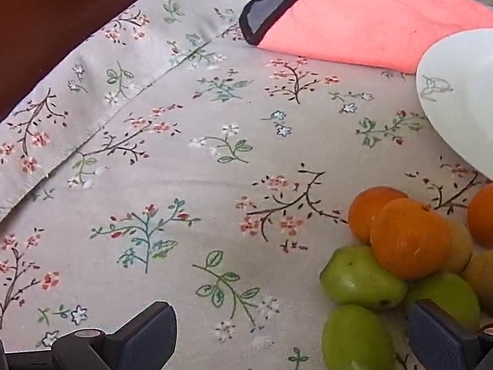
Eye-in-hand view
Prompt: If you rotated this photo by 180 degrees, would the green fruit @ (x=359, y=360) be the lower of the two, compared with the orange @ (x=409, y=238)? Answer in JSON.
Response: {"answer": "no"}

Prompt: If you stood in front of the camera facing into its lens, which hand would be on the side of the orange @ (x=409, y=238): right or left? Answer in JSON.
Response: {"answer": "left"}

